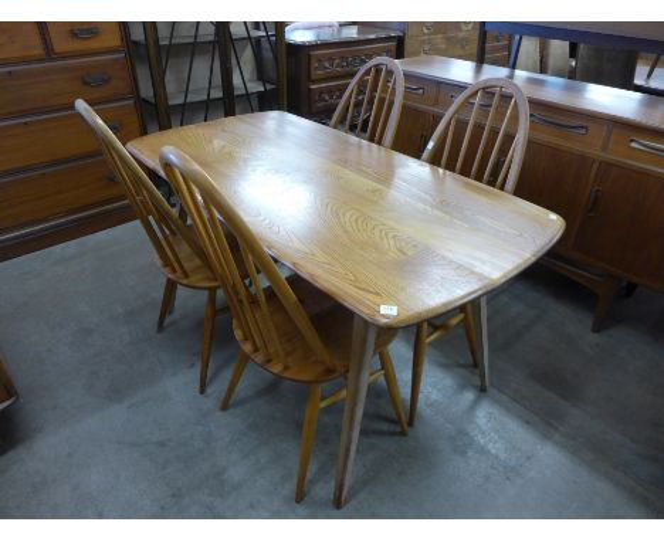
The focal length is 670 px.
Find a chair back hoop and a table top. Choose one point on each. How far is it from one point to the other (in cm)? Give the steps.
Chair back hoop: at (230, 268), depth ≈ 165.6 cm
Table top: at (362, 213), depth ≈ 182.4 cm
Difference across the image ≈ 36.6 cm
Depth difference = 182.4 - 165.6 = 16.8 cm
Total distance = sqrt(difference across the image^2 + depth difference^2) = sqrt(36.6^2 + 16.8^2) = 40.3 cm
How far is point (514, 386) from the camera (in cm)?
233.9
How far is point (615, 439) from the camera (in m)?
2.14
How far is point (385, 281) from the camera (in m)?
1.53
